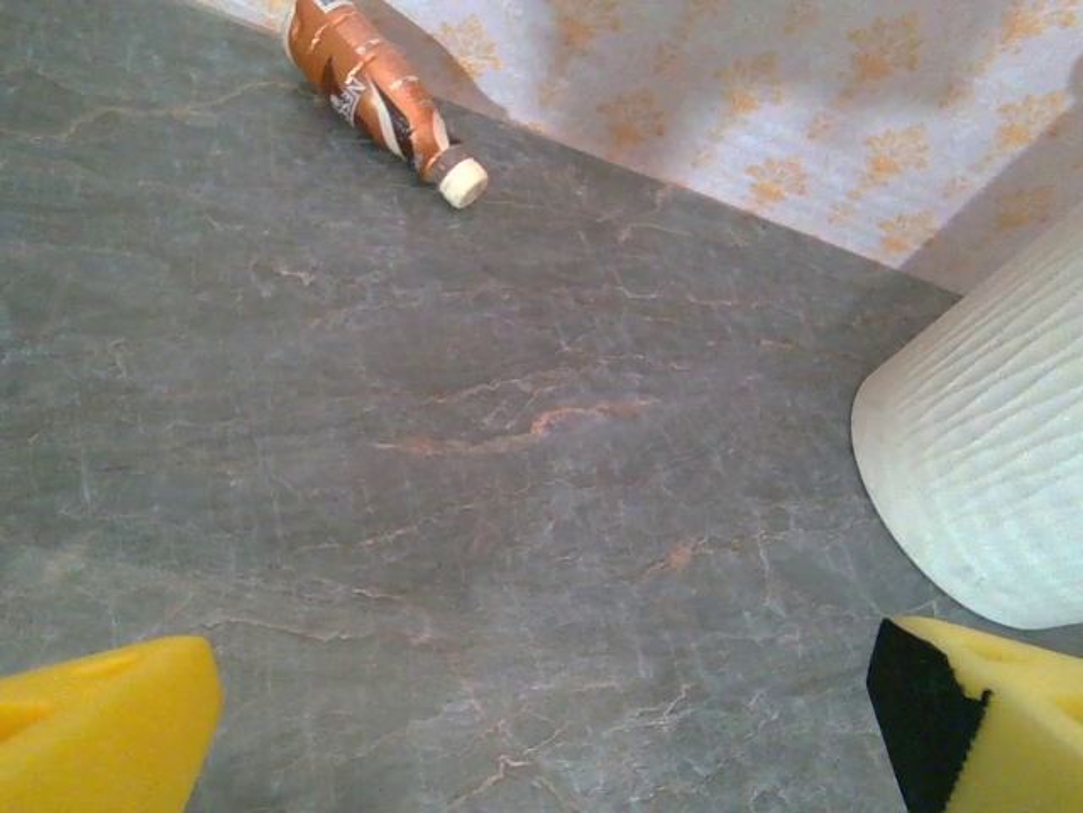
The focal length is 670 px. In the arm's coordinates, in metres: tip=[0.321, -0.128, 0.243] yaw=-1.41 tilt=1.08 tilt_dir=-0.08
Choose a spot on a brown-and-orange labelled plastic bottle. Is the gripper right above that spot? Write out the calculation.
Brown-and-orange labelled plastic bottle: pixel (359, 71)
Spot straight below the gripper: (326, 774)
Error right in the image ~ -0.052 m, ignoring height (the point only appears right of the landing spot because of the viewpoint)
Error up in the image ~ 0.395 m
Image right, in the arm's axes = (cos(yaw), sin(yaw)) = (cos(-1.41), sin(-1.41)) = (0.160, -0.987)
Image up, in the arm's axes = (-sin(yaw), cos(yaw)) = (0.987, 0.160)
Move = error right * image right + error up * image up = -0.052 * (0.160, -0.987) + 0.395 * (0.987, 0.160) = (0.382, 0.115) m
Goal = tip + move = (0.321, -0.128) + (0.382, 0.115) = (0.703, -0.013) m
Distance to move = sqrt(0.382**2 + 0.115**2) = 0.399 m
Lined up (within 0.02 m)? 0.399 >= 0.02, so no
